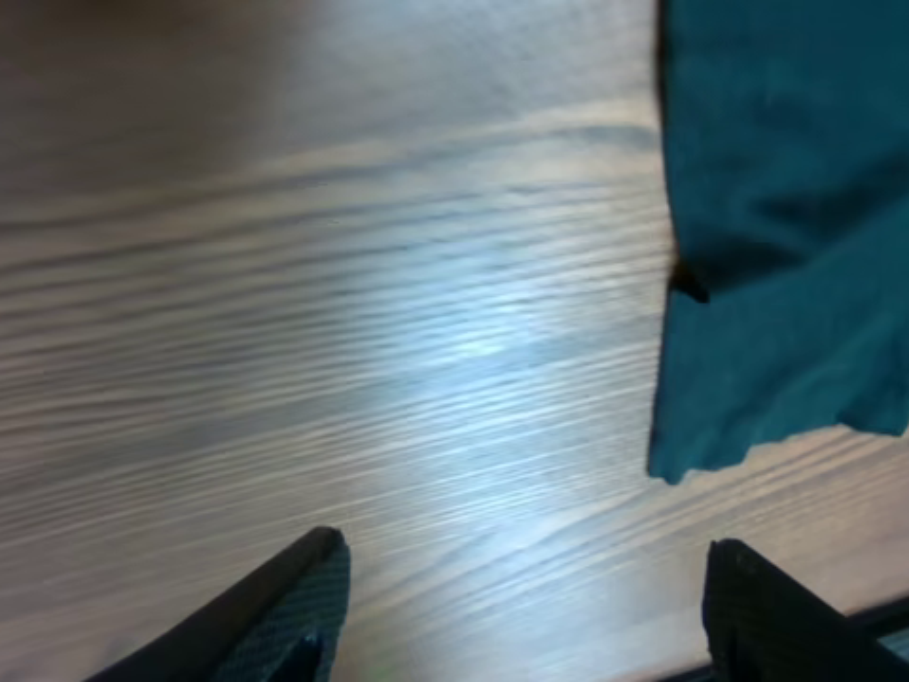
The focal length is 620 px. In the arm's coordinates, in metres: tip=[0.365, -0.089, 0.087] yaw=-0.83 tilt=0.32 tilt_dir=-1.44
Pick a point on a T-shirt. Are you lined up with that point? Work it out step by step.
T-shirt: at (900, 131)
Going straight down, the gripper lands at: (438, 265)
Offset right in the picture ≈ 0.140 m
Offset up in the picture ≈ 0.027 m
Picture right, in the arm's axes = (cos(yaw), sin(yaw)) = (cos(-0.83), sin(-0.83)) = (0.675, -0.738)
Picture up, in the arm's axes = (-sin(yaw), cos(yaw)) = (0.738, 0.675)
Move = offset right * picture right + offset up * picture up = 0.140 * (0.675, -0.738) + 0.027 * (0.738, 0.675) = (0.114, -0.085) m
Goal = tip + move = (0.365, -0.089) + (0.114, -0.085) = (0.479, -0.174) m
Length of the move = sqrt(0.114^2 + (-0.085)^2) = 0.142 m
Lined up (within 0.02 m)? 0.142 >= 0.02, so no
